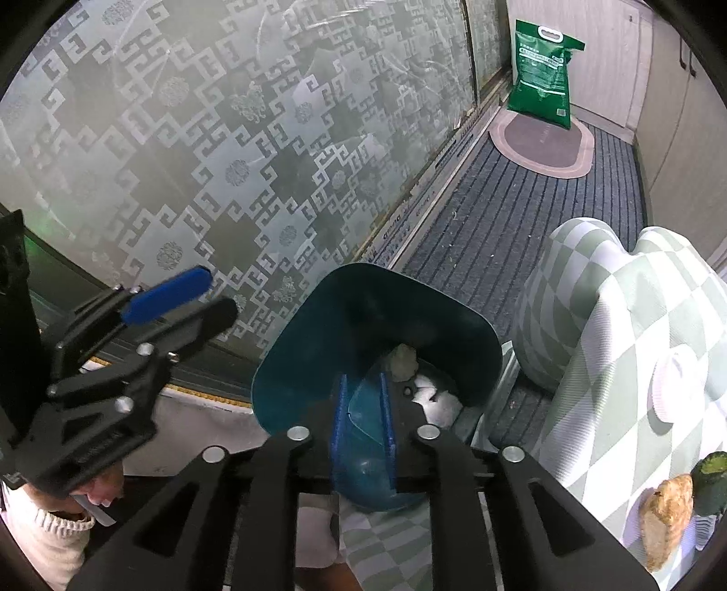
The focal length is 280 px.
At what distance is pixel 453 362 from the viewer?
0.45 metres

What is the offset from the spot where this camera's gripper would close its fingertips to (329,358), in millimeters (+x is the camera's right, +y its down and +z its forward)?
(-51, 41, 288)

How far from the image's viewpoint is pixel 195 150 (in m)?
0.20

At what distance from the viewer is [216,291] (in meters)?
0.29

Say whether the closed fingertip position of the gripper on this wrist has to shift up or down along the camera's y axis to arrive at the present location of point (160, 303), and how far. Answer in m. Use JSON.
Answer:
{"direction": "up", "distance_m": 0.038}

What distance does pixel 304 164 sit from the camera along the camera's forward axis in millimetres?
313

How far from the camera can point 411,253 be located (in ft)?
2.08

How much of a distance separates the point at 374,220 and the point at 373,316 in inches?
7.54

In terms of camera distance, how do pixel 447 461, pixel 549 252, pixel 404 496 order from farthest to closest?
pixel 404 496, pixel 549 252, pixel 447 461

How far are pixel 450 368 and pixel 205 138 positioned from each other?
49.3cm

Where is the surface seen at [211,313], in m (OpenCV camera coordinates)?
(-0.068, 0.003, 0.113)

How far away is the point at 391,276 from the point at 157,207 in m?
0.26

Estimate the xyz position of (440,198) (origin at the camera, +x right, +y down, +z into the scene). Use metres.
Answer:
(0.193, -0.268, 0.641)

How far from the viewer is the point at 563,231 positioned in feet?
0.57

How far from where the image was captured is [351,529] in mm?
206

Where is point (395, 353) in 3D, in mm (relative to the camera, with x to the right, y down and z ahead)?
(64, 90, 528)

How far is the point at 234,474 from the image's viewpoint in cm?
6.3

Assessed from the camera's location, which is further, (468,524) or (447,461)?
(447,461)

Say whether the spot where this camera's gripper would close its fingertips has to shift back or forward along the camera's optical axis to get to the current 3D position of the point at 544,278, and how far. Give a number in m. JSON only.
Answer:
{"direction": "forward", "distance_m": 0.050}

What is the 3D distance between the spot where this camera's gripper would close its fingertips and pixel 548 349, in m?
0.13

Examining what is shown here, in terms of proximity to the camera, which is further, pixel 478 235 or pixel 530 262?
pixel 478 235

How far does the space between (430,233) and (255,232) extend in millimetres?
463

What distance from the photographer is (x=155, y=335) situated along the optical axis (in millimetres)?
95

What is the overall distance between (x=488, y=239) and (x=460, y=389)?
1.184 ft

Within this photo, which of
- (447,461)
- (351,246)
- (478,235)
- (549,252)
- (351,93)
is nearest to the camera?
(447,461)

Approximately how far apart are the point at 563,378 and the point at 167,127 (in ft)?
1.07
